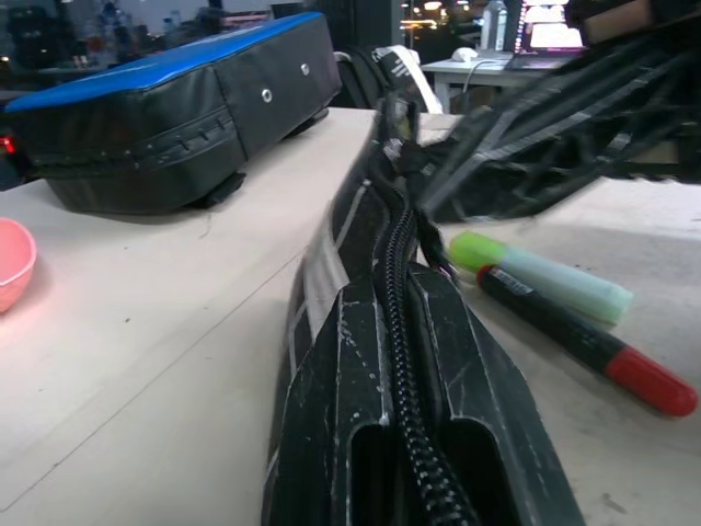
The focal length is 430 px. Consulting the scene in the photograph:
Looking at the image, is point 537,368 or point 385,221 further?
point 537,368

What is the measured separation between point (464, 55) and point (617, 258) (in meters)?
1.192

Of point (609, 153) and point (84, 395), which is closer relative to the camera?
point (609, 153)

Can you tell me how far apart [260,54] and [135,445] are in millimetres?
370

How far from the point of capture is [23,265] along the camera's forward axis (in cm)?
29.6

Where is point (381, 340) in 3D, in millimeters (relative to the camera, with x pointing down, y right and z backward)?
(12, 5, -67)

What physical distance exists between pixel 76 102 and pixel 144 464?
0.959ft

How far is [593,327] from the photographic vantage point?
215mm

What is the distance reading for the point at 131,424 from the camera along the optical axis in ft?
0.642

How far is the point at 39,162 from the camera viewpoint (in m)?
0.393

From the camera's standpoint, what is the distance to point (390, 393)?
0.200 ft

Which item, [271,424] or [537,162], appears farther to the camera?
[271,424]

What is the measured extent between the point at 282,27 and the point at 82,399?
1.331ft

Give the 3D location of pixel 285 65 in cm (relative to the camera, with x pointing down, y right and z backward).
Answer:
(-21.3, -7.1, -46.1)

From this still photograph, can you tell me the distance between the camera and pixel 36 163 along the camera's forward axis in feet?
1.300

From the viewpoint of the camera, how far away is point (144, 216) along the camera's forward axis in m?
0.404

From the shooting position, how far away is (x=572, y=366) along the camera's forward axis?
212 millimetres

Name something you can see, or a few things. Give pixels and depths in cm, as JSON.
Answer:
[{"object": "red marker", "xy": [592, 346], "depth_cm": 21.0}, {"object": "highlighter", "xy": [548, 276], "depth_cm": 25.7}]
